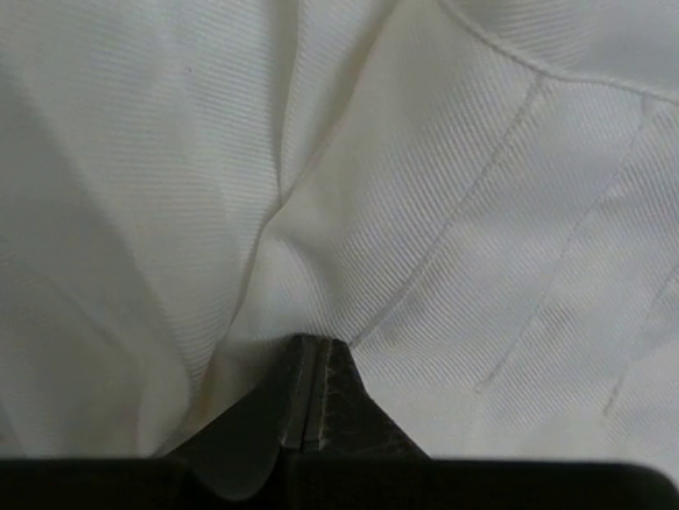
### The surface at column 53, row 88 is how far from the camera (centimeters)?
Approximately 10.5 centimeters.

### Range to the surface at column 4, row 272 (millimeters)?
Estimated at 112 millimeters.

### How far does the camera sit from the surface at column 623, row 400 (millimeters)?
213 millimeters.

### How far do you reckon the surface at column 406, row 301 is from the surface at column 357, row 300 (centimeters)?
The distance is about 1.3 centimeters.

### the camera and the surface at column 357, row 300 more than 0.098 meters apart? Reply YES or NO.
YES

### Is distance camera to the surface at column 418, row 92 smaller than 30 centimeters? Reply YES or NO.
YES

